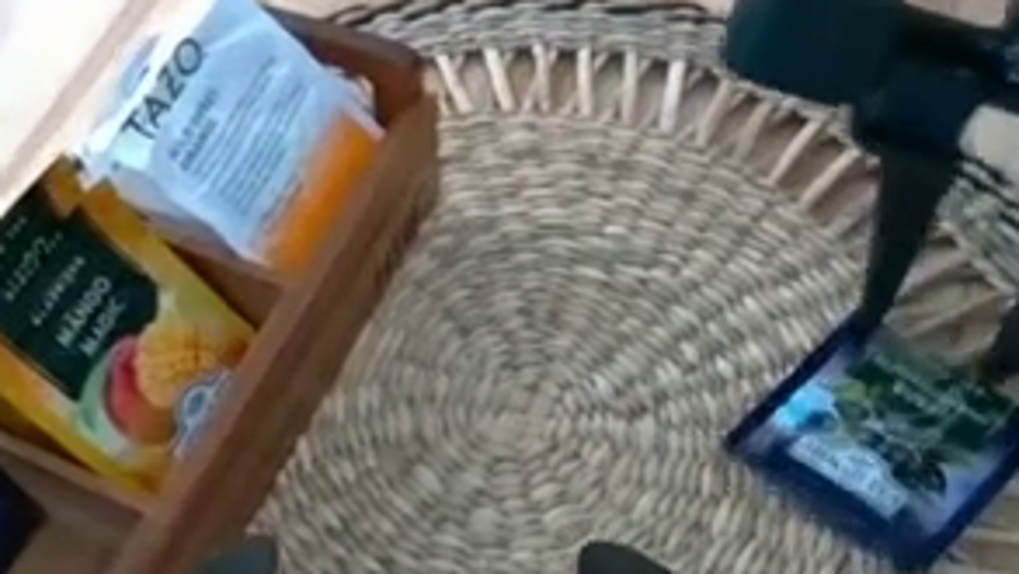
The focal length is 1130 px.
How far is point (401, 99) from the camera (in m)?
0.345
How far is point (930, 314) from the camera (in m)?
0.346
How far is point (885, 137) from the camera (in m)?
0.294
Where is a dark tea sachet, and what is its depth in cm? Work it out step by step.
Pixel: (881, 440)
Edges: (802, 366), (981, 510)
Apparent size = sqrt((981 - 802)^2 + (510 - 366)^2) = 230 px
True size: about 6.2 cm
Distance = focal length * true size / apparent size = 1130 * 6.2 / 230 = 30.5 cm
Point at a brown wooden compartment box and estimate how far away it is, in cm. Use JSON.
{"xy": [64, 572], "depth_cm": 30.8}
